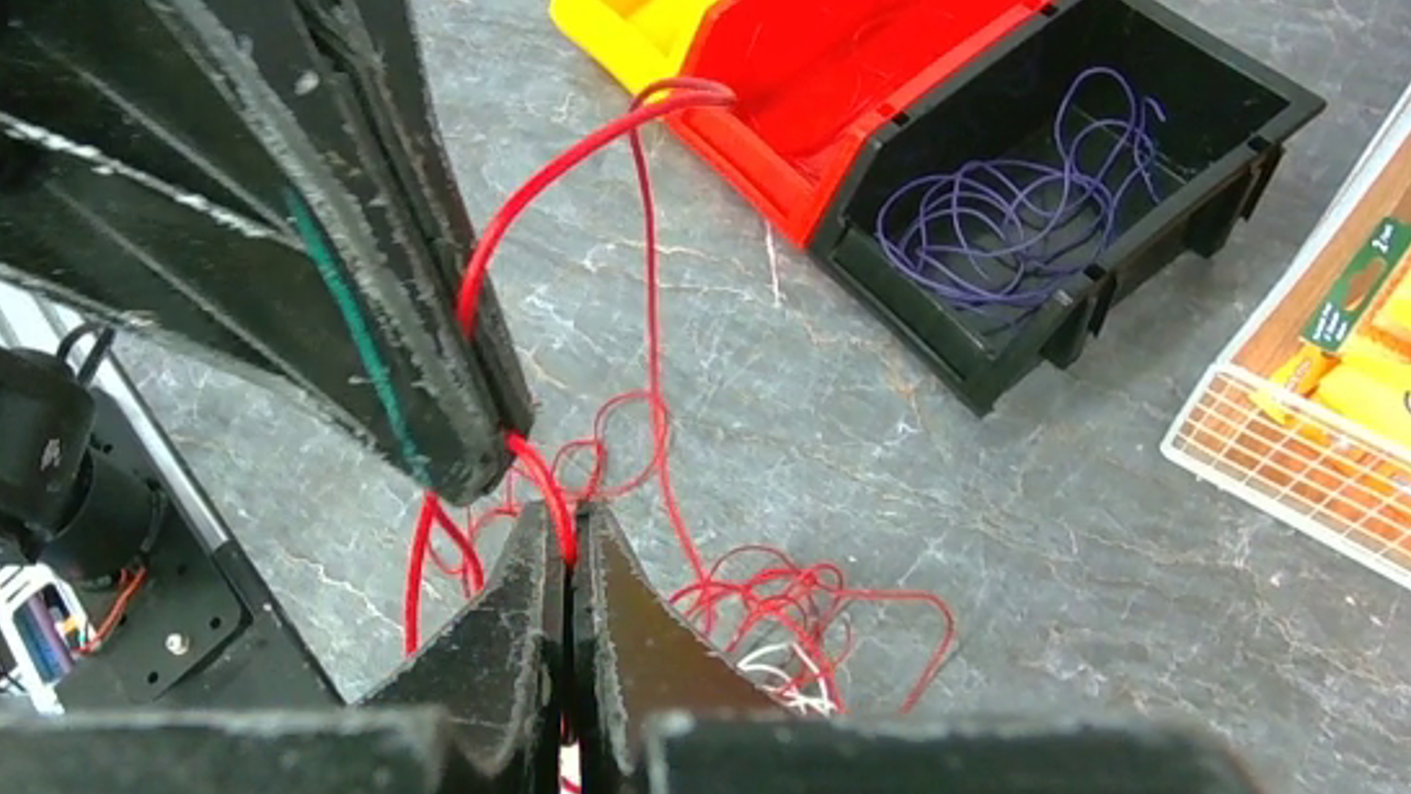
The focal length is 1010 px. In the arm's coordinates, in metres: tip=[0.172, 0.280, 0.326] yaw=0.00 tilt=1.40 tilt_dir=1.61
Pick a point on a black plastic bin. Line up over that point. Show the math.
Black plastic bin: at (1233, 112)
Spot straight below the gripper: (566, 528)
Error right in the image ≈ 0.238 m
Error up in the image ≈ 0.265 m
Image right, in the arm's axes = (cos(yaw), sin(yaw)) = (cos(0.00), sin(0.00)) = (1.000, 0.000)
Image up, in the arm's axes = (-sin(yaw), cos(yaw)) = (0.000, 1.000)
Move = error right * image right + error up * image up = 0.238 * (1.000, 0.000) + 0.265 * (0.000, 1.000) = (0.238, 0.265) m
New position = tip + move = (0.172, 0.280) + (0.238, 0.265) = (0.410, 0.545) m
Length of the move = sqrt(0.238^2 + 0.265^2) = 0.356 m
Already lined up (within 0.02 m)? 0.356 >= 0.02, so no
